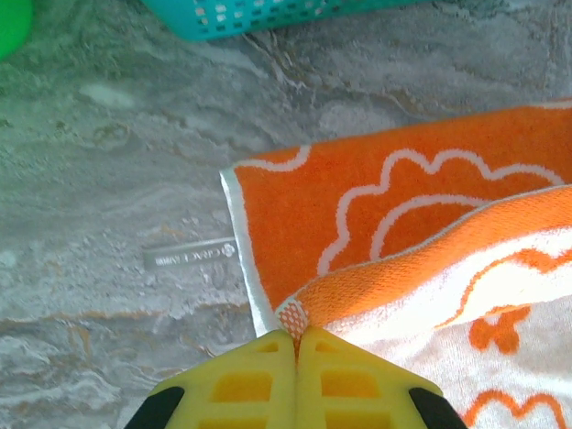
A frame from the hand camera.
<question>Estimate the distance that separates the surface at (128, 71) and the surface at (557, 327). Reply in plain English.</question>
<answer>Roughly 13.3 inches.</answer>
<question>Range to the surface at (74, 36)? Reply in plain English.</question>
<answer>It's 8.9 inches away.</answer>
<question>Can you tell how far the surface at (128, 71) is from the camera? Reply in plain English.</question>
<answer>Close to 9.0 inches.</answer>
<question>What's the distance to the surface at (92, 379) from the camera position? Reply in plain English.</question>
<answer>The depth is 8.2 inches.</answer>
